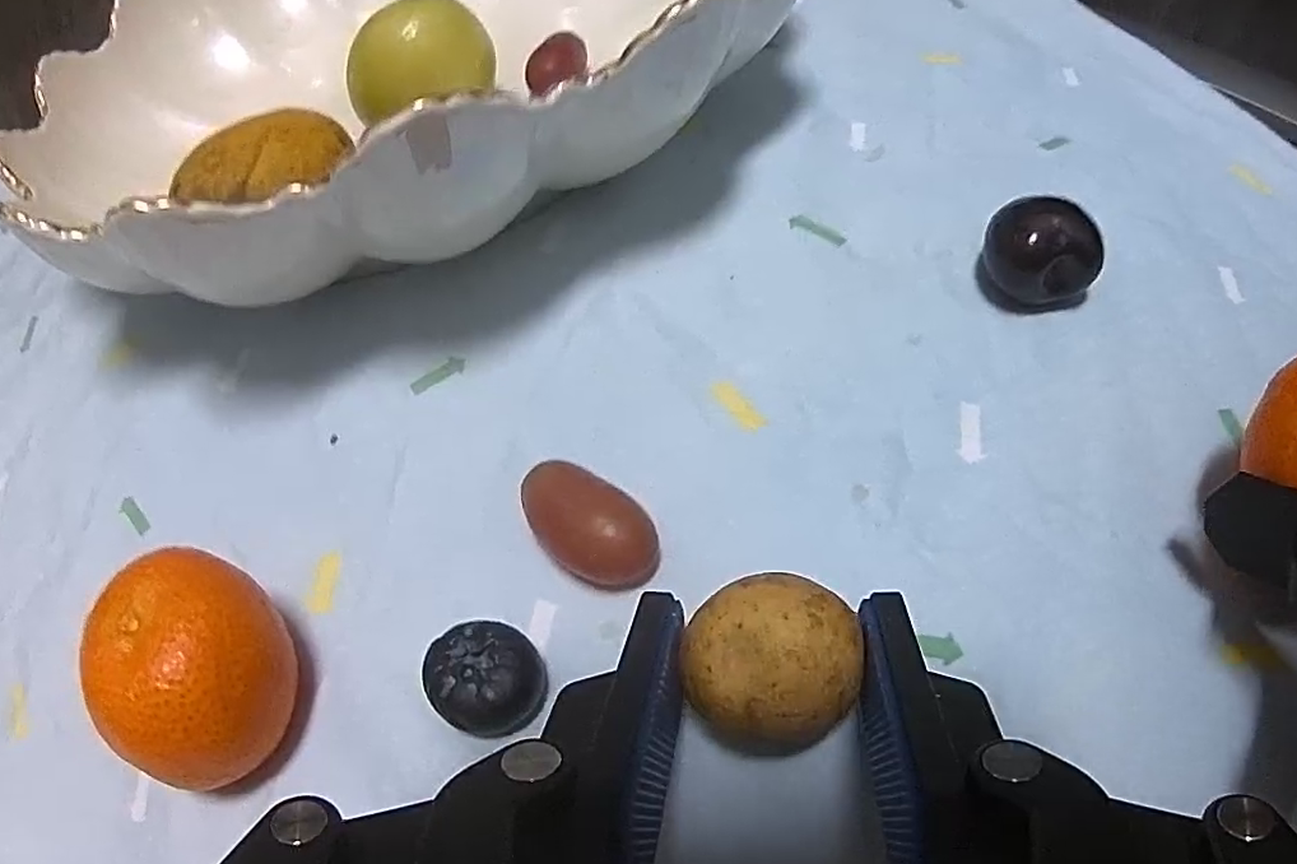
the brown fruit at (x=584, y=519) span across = 1.7 cm.
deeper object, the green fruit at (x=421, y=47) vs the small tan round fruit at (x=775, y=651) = The green fruit.
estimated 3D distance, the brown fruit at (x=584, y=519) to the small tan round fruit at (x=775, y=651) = 4.9 cm.
